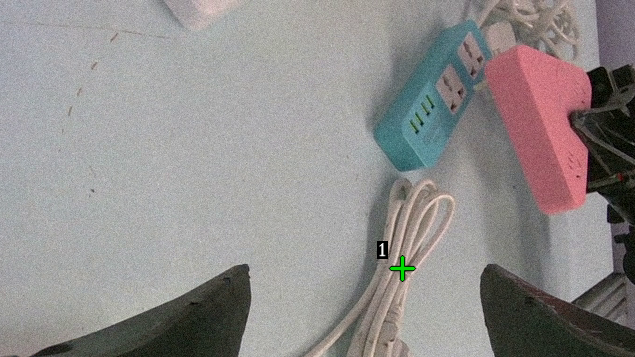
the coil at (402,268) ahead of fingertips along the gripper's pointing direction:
9.8 cm
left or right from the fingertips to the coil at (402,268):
right
